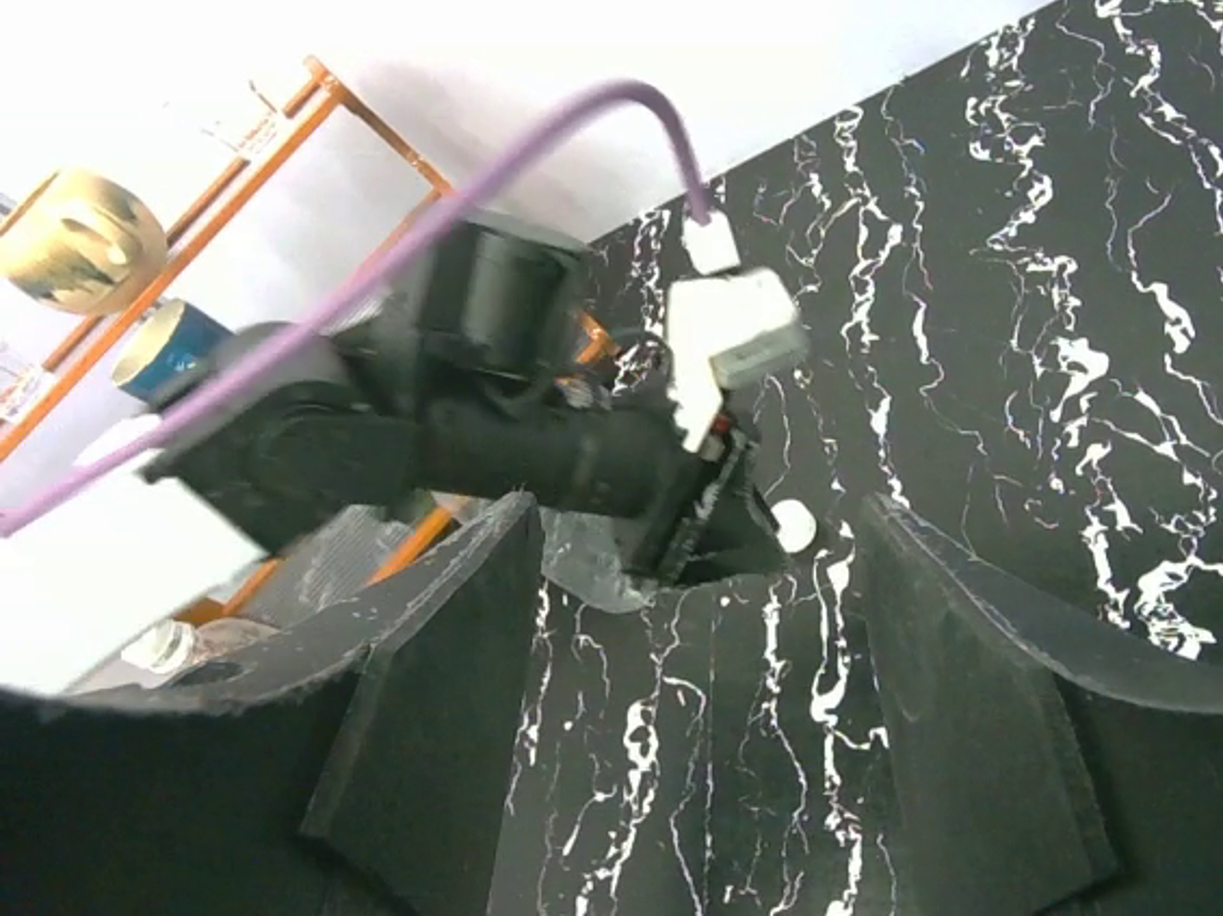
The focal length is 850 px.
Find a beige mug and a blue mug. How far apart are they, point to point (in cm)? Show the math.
Beige mug: at (83, 245), depth ≈ 58.4 cm
Blue mug: at (180, 332), depth ≈ 62.9 cm
Offset across the image ≈ 7.0 cm
Depth offset = 62.9 - 58.4 = 4.5 cm
Straight-line distance = sqrt(offset across the image^2 + depth offset^2) = sqrt(7.0^2 + 4.5^2) = 8.3 cm
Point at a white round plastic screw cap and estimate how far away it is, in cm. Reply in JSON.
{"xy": [795, 525], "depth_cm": 53.2}
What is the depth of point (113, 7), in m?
0.692
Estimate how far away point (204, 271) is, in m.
0.929
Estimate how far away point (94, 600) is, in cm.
29.5
